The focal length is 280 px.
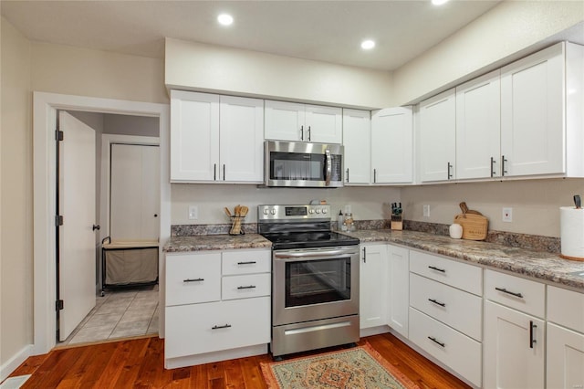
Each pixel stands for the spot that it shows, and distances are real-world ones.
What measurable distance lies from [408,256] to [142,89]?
2.75m

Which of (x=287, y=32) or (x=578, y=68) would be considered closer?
(x=578, y=68)

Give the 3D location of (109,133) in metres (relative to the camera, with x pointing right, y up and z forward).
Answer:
(-2.59, 0.86, 3.97)

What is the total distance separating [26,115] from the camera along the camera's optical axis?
7.37 ft

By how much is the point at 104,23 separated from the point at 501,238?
3410 mm

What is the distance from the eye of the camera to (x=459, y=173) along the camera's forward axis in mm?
2254

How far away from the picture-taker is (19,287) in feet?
7.09

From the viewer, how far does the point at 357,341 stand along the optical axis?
2398 mm

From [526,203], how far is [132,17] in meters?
3.13

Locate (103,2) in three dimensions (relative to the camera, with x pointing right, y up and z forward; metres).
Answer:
(-1.23, 1.25, 1.82)

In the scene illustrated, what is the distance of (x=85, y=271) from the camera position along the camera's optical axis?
2889 millimetres

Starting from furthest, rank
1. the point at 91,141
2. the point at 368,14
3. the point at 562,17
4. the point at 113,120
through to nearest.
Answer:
the point at 113,120, the point at 91,141, the point at 368,14, the point at 562,17

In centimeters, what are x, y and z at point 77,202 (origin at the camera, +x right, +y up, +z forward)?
(-209, -8, 271)

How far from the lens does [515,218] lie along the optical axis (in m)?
2.11

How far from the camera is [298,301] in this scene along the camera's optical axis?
227cm

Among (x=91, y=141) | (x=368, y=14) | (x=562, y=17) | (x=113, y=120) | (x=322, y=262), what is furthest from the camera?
(x=113, y=120)

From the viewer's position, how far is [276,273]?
221 cm

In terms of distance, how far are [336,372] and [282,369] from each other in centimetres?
40

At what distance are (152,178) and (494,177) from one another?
13.6 ft

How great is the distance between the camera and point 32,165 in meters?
2.29

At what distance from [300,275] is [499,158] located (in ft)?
5.54

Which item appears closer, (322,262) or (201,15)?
(201,15)
